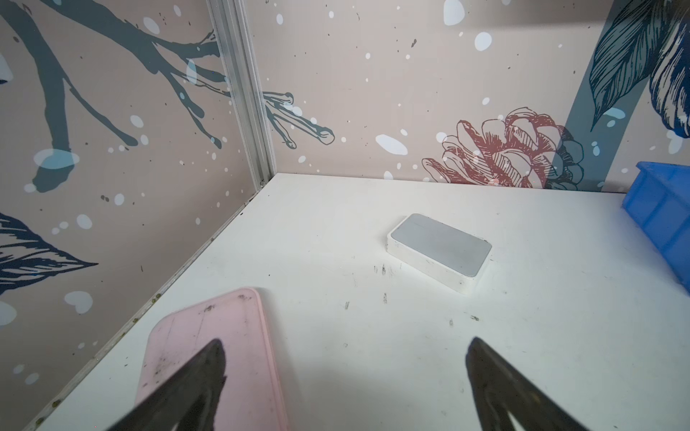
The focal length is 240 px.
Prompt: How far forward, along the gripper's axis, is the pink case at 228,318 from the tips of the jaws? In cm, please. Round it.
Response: approx. 8 centimetres

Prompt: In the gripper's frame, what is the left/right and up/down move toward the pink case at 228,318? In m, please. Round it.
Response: left 0.10 metres; down 0.08 metres

